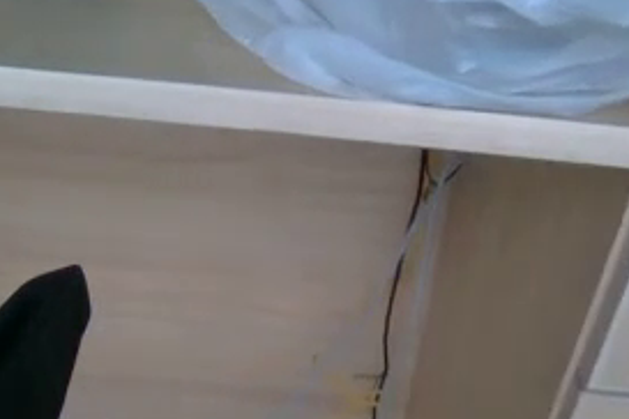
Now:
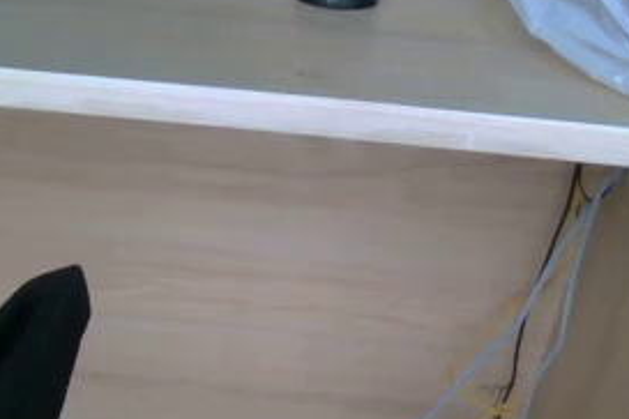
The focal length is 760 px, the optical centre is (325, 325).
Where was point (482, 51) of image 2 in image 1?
[159, 17]
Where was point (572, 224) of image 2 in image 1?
[421, 209]
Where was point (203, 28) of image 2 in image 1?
out of view
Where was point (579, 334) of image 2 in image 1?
[431, 322]
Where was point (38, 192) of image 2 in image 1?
out of view
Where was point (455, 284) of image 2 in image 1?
[317, 271]
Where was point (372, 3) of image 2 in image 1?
out of view
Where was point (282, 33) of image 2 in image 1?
out of view
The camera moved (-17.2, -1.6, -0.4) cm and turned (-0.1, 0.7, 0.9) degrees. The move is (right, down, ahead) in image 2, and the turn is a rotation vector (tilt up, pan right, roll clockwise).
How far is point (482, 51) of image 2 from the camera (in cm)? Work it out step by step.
Same point in image 1: (159, 17)
Lens distortion: small
Without the rotation = (159, 17) rotated by (0.1, -0.7, -0.9) degrees = (144, 17)
Shift in x = 144 - 482 = -338 px
Pixels from centre = 144 - 325 = -181 px
Depth = (focal length × move right - pixels from centre × move ahead) / shift = (760 × (-17.2) - (-181) × (-0.4)) / (-338) = (-13072 - 72.4) / (-338) = -13144.4 / (-338) = 38.9 cm
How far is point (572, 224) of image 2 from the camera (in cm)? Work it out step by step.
Same point in image 1: (421, 209)
Lens distortion: small
Without the rotation = (421, 209) rotated by (0.1, -0.7, -0.9) degrees = (410, 206)
Shift in x = 410 - 572 = -162 px
Pixels from centre = 410 - 325 = 85 px
Depth = (focal length × move right - pixels from centre × move ahead) / shift = (760 × (-17.2) - 85 × (-0.4)) / (-162) = (-13072 - (-34)) / (-162) = -13038 / (-162) = 80.5 cm
